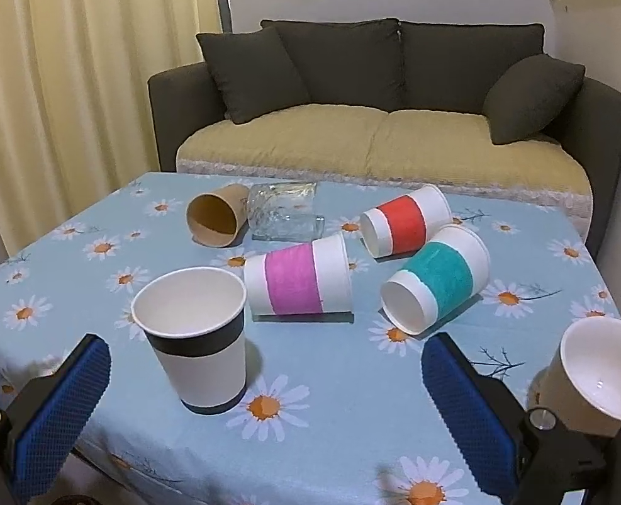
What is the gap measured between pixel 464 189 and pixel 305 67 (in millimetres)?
777

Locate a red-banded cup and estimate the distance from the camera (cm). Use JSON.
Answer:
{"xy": [405, 220], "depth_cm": 41.0}

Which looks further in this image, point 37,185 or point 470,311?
point 37,185

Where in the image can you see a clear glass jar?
(285, 210)

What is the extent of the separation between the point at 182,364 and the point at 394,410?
15.3 centimetres

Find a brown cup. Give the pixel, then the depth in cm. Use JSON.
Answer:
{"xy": [216, 214], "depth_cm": 48.6}

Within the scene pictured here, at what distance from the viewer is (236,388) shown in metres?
0.260

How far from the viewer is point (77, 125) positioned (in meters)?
0.961

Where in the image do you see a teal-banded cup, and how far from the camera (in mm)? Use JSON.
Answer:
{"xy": [437, 280], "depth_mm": 308}

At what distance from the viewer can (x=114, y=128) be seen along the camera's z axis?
3.724 feet

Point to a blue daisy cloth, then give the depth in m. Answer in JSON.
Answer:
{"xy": [330, 451], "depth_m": 0.234}

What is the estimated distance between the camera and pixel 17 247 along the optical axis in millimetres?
837

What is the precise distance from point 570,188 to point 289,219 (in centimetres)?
70.6

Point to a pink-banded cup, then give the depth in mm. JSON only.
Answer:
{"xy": [299, 284], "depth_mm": 322}

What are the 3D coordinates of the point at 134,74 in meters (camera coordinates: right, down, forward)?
(-0.610, -0.630, 1.160)

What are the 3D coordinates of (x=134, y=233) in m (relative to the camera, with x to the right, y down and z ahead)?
(-0.250, -0.026, 0.512)

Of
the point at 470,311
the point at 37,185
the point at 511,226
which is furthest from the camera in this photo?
the point at 37,185

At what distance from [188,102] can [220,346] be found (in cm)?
101.0

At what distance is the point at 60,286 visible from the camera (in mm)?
398

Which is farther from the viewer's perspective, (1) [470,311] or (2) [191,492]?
(1) [470,311]

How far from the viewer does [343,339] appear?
12.99 inches

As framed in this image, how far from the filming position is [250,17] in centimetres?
145.9

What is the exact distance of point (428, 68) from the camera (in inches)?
47.10
